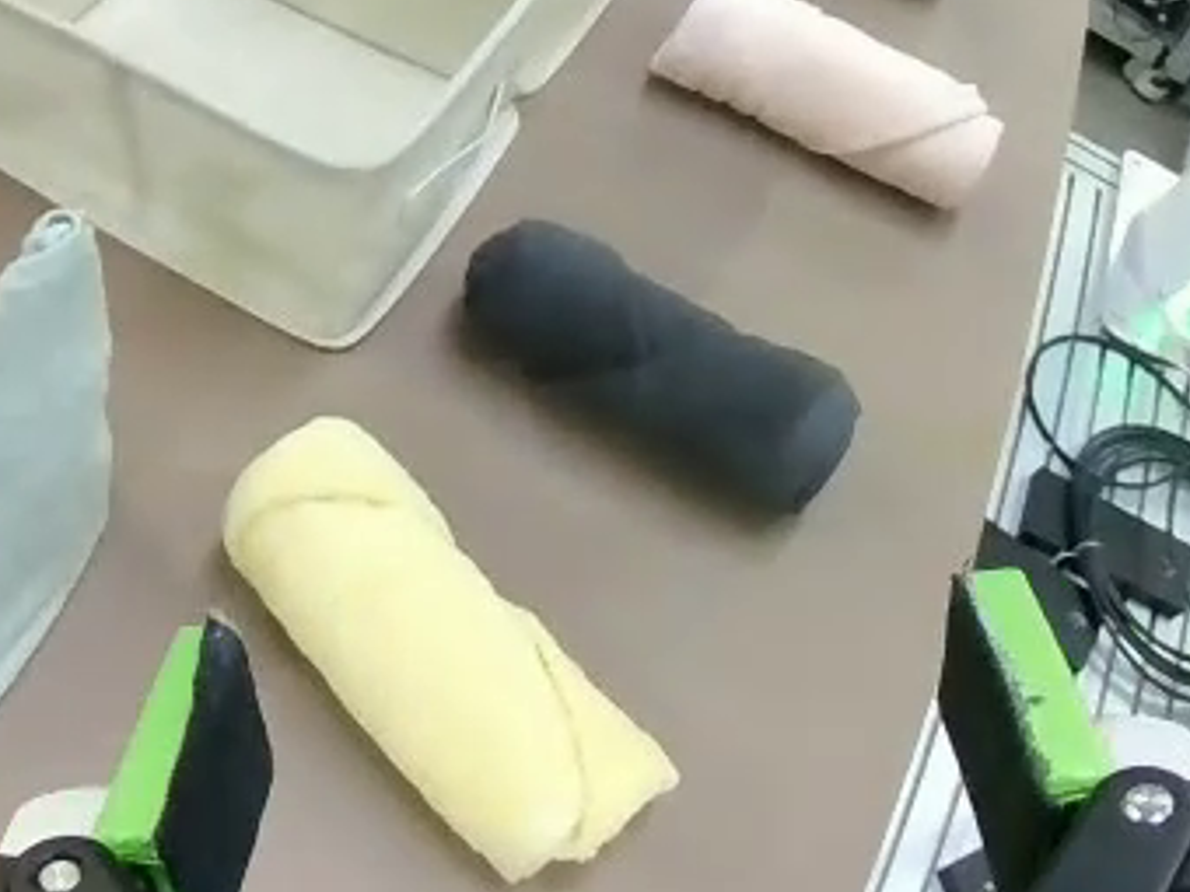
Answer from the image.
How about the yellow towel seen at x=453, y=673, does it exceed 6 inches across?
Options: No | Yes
No
